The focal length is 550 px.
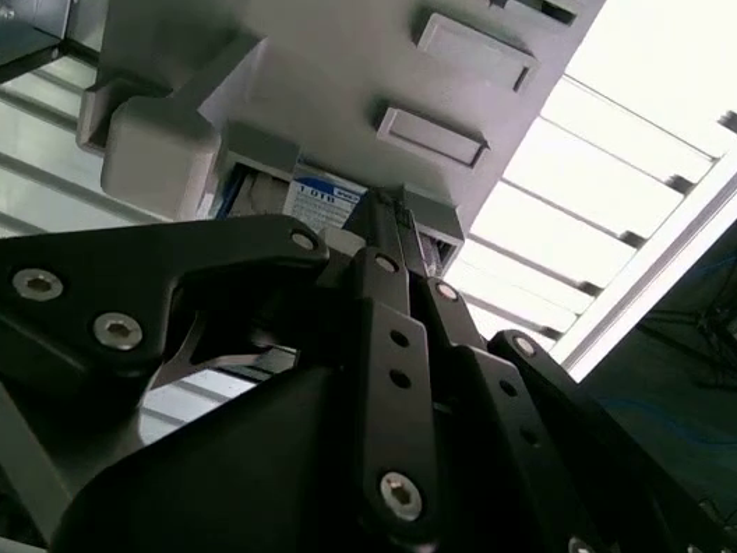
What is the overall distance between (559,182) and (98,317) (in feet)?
0.938

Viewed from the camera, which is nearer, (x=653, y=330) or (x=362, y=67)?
(x=362, y=67)

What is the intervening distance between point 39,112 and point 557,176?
28.7 cm

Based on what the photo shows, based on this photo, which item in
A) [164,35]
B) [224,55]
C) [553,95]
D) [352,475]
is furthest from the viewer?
[553,95]

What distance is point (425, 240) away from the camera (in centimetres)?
27.8

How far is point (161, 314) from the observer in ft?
0.261

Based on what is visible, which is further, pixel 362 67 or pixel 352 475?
pixel 362 67

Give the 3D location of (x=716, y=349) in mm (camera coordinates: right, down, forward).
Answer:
(758, 159, 1240)

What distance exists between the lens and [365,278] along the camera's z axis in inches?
4.43

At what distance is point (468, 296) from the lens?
0.357 meters

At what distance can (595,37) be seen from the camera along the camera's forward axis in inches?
10.67

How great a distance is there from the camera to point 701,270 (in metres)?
1.229

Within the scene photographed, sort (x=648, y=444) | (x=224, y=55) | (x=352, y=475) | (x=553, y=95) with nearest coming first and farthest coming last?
(x=352, y=475) < (x=224, y=55) < (x=553, y=95) < (x=648, y=444)

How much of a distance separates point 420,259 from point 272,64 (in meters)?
0.174

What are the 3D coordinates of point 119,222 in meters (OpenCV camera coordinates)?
(-0.151, -0.032, 0.324)

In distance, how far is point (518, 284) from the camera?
352 millimetres

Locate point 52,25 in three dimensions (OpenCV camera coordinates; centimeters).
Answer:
(-15.2, -12.1, 25.3)

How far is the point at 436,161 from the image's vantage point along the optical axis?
0.288m

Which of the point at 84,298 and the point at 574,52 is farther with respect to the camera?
the point at 574,52

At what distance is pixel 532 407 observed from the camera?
95 mm

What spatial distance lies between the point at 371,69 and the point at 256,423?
0.232 m

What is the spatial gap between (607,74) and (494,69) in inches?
2.47

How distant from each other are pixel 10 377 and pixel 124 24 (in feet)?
0.794
